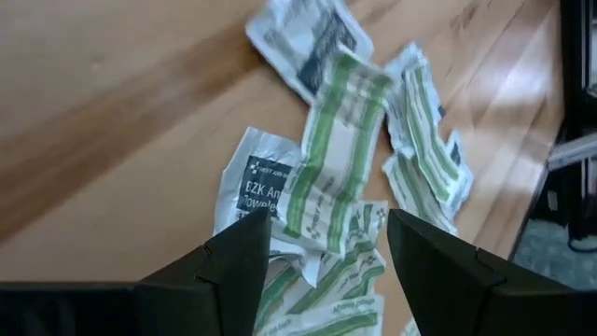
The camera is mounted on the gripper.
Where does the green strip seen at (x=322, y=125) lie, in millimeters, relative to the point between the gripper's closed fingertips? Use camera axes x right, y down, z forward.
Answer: (-1, -37, 14)
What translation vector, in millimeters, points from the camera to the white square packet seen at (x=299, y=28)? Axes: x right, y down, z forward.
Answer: (0, -55, 117)
